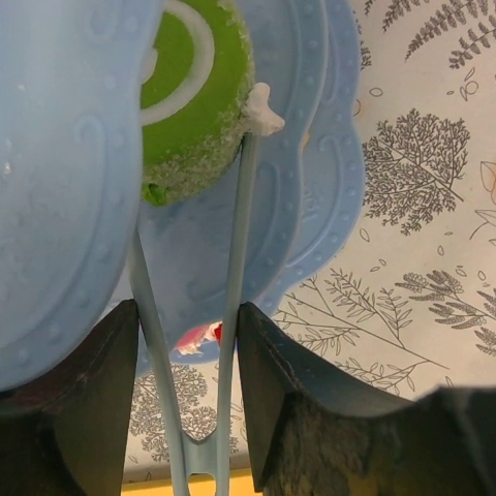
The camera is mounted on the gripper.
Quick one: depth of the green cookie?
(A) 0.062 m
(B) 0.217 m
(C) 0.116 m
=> (C) 0.116 m
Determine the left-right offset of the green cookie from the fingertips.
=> 0.003 m right
